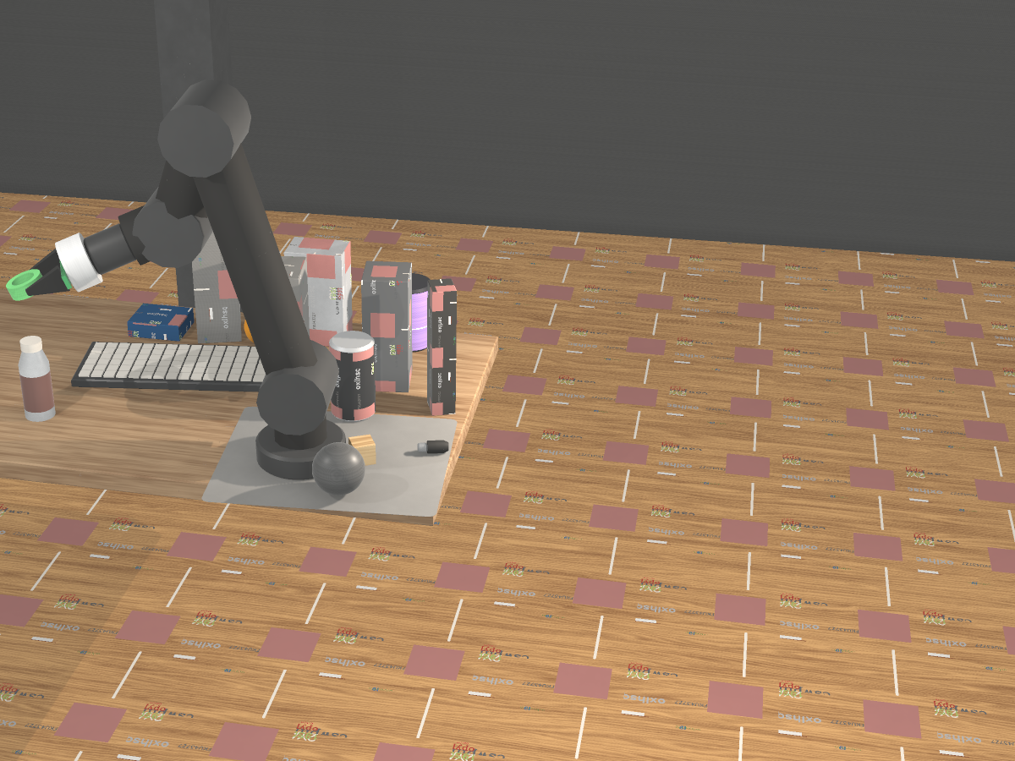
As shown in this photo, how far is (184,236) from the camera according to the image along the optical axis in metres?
2.101

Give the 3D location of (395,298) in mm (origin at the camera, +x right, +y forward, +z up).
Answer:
(-166, 2330, 122)

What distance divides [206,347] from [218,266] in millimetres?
129

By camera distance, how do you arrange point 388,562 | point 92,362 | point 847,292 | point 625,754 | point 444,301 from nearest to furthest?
point 444,301, point 92,362, point 625,754, point 388,562, point 847,292

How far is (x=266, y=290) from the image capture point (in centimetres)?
206.9

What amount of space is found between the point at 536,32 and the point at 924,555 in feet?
7.138

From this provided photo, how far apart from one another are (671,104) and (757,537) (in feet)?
5.991

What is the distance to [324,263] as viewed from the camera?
246.6cm

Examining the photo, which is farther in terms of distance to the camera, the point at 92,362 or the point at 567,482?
the point at 567,482

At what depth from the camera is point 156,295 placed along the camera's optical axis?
15.384 ft

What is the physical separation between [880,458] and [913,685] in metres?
0.900

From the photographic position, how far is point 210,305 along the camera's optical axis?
2504 millimetres

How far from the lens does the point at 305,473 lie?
2166mm

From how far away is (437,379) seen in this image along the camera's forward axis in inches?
91.13

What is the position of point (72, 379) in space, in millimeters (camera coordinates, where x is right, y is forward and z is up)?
(-662, 2388, 2)

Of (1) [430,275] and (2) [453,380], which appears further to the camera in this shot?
(1) [430,275]

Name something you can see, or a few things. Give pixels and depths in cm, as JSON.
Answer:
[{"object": "box", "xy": [161, 322], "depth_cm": 253.5}, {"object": "plug", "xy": [433, 446], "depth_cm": 223.4}]

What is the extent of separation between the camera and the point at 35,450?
2227 millimetres
